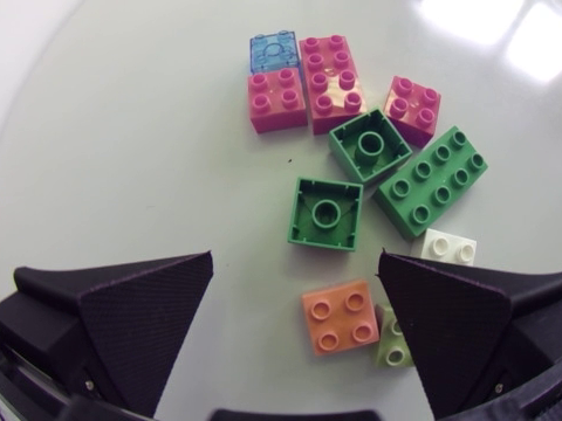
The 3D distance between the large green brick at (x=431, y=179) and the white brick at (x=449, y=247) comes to 35 mm.
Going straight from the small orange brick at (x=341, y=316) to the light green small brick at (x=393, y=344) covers 30 mm.
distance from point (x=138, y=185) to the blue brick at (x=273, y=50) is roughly 127 mm
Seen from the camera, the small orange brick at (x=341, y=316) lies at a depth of 114 mm.
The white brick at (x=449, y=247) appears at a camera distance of 109 mm.
